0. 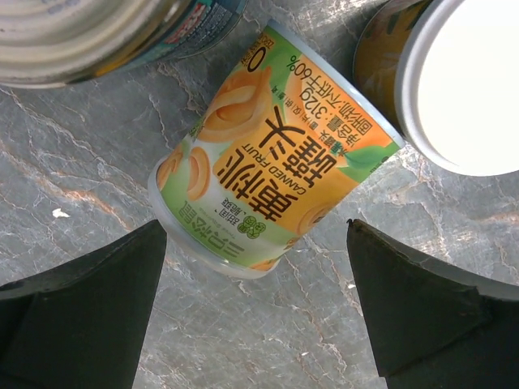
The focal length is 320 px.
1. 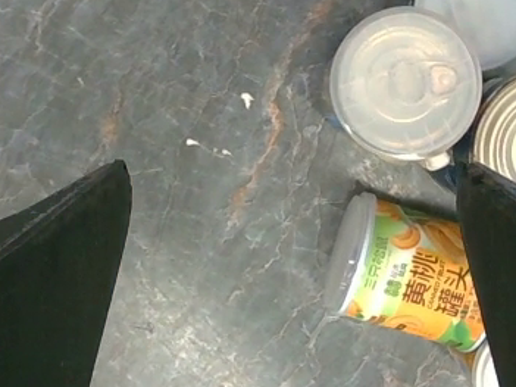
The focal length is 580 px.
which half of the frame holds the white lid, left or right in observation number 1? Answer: right
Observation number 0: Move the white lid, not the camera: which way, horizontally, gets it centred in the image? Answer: left
